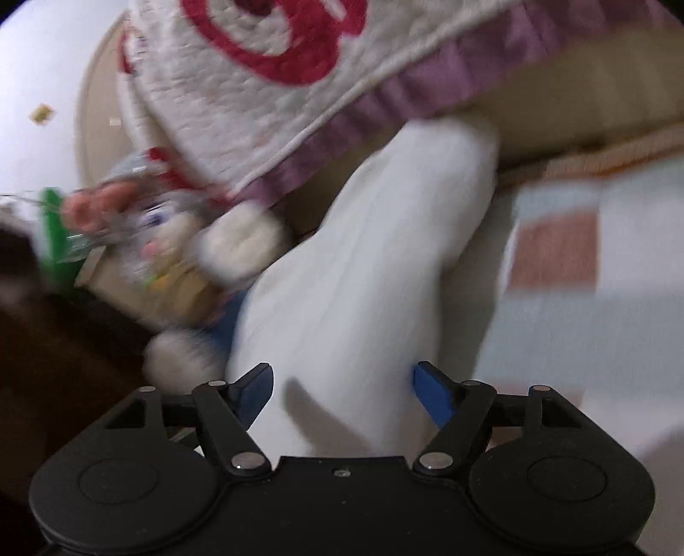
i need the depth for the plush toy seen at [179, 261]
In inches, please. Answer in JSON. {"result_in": 16.9}
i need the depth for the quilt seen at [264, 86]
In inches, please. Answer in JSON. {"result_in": 11.8}
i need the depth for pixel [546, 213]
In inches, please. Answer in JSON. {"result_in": 7.5}
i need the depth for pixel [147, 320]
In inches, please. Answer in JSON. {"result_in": 23.0}
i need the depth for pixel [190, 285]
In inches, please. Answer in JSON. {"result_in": 16.5}
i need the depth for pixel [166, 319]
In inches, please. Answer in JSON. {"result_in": 16.7}
